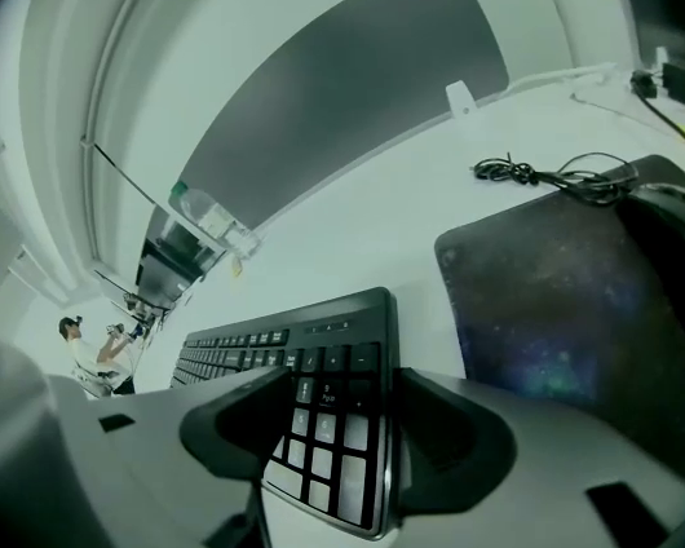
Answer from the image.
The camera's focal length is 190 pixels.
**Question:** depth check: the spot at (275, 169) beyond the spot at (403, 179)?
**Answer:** Yes.

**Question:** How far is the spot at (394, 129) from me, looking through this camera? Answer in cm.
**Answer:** About 28.4 cm.

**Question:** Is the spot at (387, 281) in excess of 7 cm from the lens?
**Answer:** Yes.

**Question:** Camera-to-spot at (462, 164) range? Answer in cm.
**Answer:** About 17.5 cm.

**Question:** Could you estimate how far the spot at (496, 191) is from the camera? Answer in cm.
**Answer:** About 13.1 cm.

